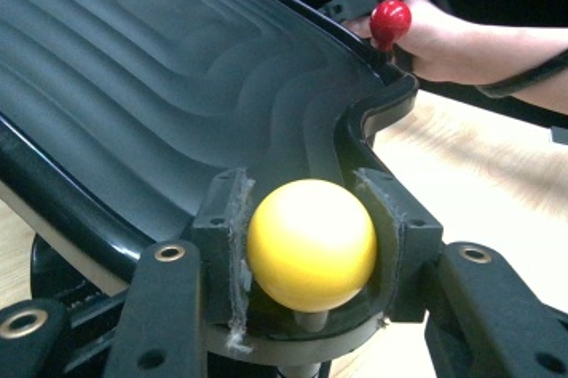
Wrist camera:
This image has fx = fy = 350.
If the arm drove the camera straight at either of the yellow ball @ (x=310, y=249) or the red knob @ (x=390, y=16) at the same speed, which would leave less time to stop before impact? the yellow ball
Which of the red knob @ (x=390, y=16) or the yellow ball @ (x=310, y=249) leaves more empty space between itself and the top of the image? the yellow ball
